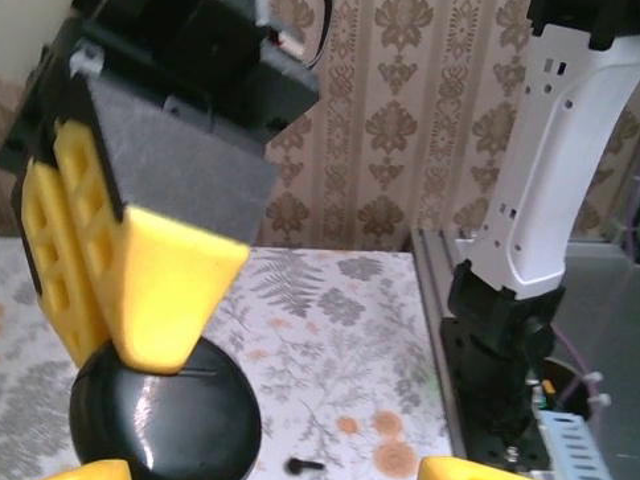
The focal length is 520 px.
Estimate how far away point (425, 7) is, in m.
0.60
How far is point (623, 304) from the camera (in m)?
0.63
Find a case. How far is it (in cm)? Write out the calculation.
Location: (168, 431)
Endpoints: (72, 434), (261, 423)
Span in pixels = sqrt((261 - 72)**2 + (434 - 423)**2) = 189 px
Real span ~ 4.5 cm
Distance from the camera = focal length * real span / span in pixels = 520 * 4.5 / 189 = 12.4 cm
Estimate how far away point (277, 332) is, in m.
0.61
